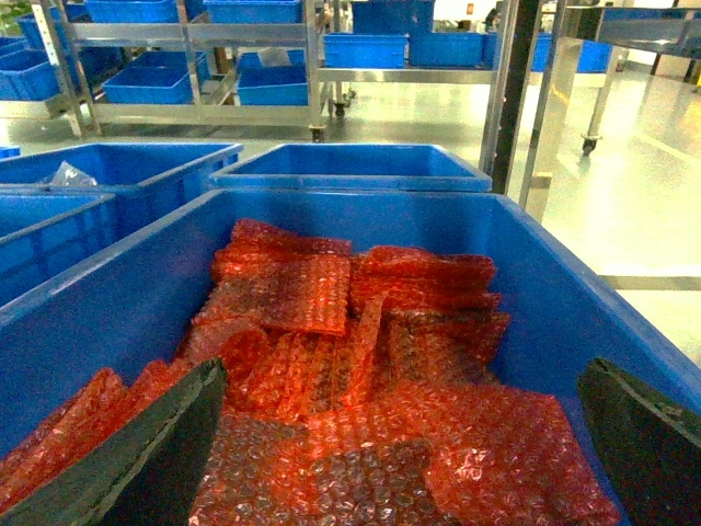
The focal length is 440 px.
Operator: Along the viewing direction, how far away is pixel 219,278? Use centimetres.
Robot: Pixel 219,278 sits about 47 centimetres away.
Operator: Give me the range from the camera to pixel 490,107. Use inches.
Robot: The depth is 30 inches.
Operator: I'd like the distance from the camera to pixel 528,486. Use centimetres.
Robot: I'd say 22 centimetres.
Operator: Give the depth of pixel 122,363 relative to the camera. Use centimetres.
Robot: Around 32 centimetres.
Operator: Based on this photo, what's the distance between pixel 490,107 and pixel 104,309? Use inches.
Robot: Roughly 28 inches.
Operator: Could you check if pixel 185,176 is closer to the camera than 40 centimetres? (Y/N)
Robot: N
